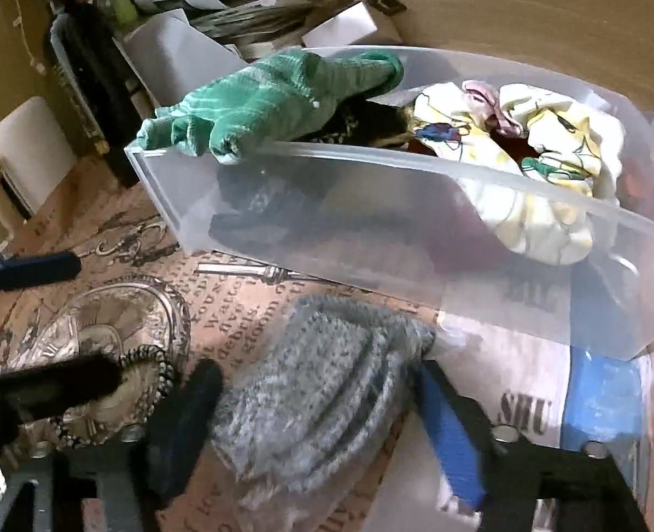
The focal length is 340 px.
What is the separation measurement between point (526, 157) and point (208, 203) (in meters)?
0.143

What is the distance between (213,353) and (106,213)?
0.217 m

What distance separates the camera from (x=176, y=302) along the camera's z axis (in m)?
0.173

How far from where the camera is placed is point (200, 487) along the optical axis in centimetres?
9.9

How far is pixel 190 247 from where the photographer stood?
19.2 cm

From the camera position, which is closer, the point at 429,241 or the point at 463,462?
the point at 463,462

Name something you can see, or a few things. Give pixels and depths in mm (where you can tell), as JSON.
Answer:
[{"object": "green glove", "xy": [272, 101], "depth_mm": 99}, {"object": "white mug", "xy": [25, 156]}, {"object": "dark bottle", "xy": [86, 68], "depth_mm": 213}, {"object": "yellow-white printed cloth", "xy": [545, 150], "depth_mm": 110}, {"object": "clear bag", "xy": [321, 402]}, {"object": "clear plastic bin", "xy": [436, 249]}]

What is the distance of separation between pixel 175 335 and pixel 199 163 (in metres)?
0.085

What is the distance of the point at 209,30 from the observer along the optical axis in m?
0.244

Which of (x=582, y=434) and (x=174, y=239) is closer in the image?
(x=582, y=434)

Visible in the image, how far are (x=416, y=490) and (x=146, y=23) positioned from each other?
0.395 m

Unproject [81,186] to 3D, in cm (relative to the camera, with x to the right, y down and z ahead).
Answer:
(-27.5, -9.4, 29.9)

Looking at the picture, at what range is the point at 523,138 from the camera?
0.121 metres

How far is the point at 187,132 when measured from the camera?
0.105 m

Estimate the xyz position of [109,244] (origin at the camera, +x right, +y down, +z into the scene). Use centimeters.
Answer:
(-16.7, -1.9, 22.1)

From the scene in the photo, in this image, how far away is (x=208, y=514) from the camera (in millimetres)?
92

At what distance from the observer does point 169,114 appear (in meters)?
0.119

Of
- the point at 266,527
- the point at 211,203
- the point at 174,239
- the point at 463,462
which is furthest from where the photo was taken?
the point at 174,239
